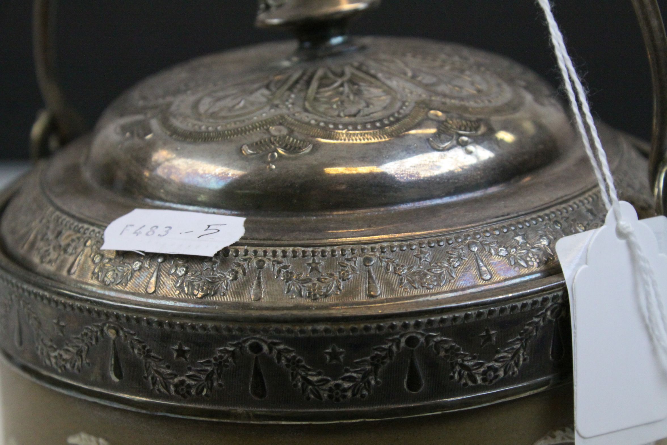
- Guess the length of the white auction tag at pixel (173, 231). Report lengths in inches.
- 1.0 inches
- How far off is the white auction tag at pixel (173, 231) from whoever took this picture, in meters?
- 0.226 meters
